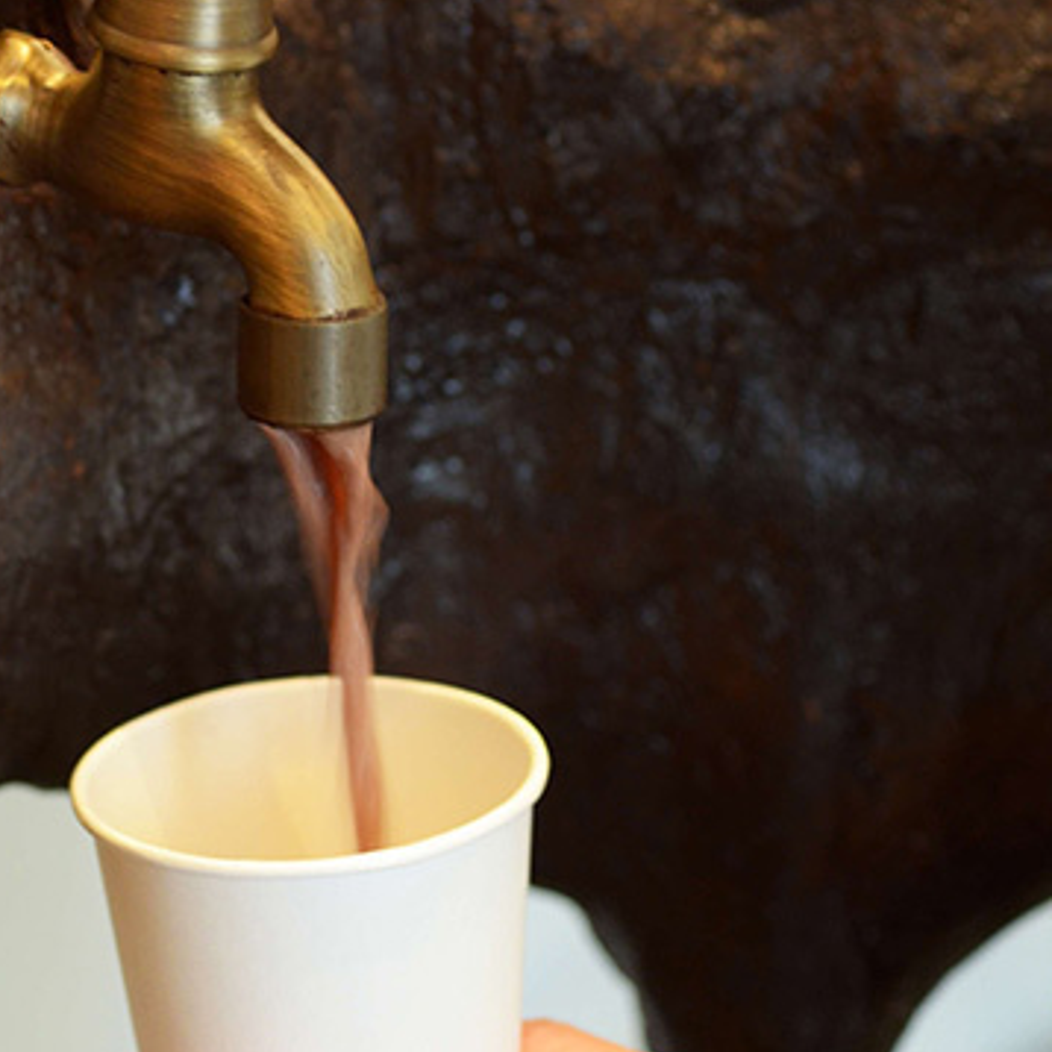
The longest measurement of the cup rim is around 3 inches.
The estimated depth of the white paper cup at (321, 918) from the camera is 20 inches.
